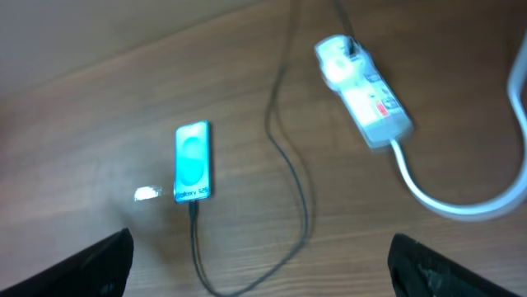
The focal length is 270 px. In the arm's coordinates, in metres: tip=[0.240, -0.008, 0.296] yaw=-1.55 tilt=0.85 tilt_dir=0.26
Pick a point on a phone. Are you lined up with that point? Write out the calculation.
Phone: pixel (193, 134)
Spot straight below the gripper: (320, 254)
Gap right in the image: about -0.218 m
Gap up in the image: about 0.208 m
Image right, in the arm's axes = (cos(yaw), sin(yaw)) = (cos(-1.55), sin(-1.55)) = (0.021, -1.000)
Image up, in the arm's axes = (-sin(yaw), cos(yaw)) = (1.000, 0.021)
Move = gap right * image right + gap up * image up = -0.218 * (0.021, -1.000) + 0.208 * (1.000, 0.021) = (0.203, 0.222) m
Target = tip + move = (0.240, -0.008) + (0.203, 0.222) = (0.443, 0.214) m
Length of the move = sqrt(0.203^2 + 0.222^2) = 0.301 m
Lined up (within 0.02 m)? 0.301 >= 0.02, so no
